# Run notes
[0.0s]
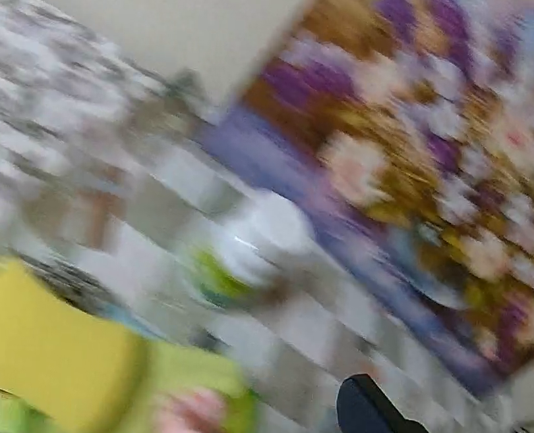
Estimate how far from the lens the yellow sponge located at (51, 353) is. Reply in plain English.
It's 18.0 centimeters away.
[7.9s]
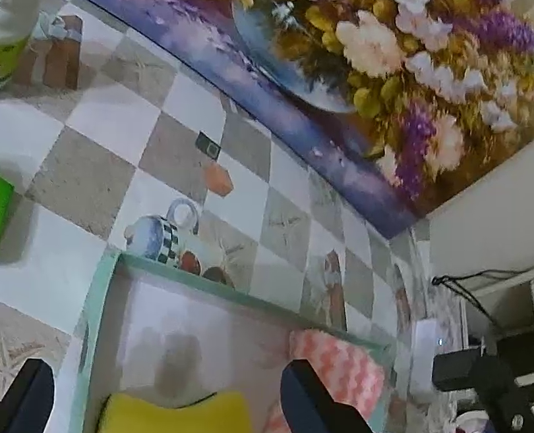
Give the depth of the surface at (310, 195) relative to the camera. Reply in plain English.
Close to 45.0 centimeters.
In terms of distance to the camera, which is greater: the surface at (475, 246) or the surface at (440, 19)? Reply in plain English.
The surface at (475, 246).
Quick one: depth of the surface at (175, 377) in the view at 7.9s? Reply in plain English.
Around 24.5 centimeters.
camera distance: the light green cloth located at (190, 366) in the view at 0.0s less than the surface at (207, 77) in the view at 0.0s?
yes
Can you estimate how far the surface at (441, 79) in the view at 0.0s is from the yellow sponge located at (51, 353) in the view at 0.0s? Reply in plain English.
I get 43.1 centimeters.
